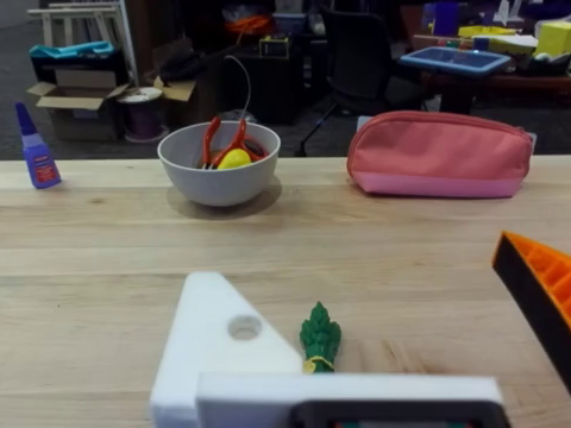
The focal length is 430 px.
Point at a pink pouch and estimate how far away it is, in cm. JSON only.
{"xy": [438, 151], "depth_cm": 56.0}
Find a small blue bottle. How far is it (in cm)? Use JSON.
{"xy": [38, 150], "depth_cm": 60.0}
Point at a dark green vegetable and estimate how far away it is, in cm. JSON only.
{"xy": [319, 337], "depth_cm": 35.6}
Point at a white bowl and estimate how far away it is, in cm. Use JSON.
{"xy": [220, 187], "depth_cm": 51.4}
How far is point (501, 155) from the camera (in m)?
0.552
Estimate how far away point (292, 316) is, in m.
0.401
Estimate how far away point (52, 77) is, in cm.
322.5
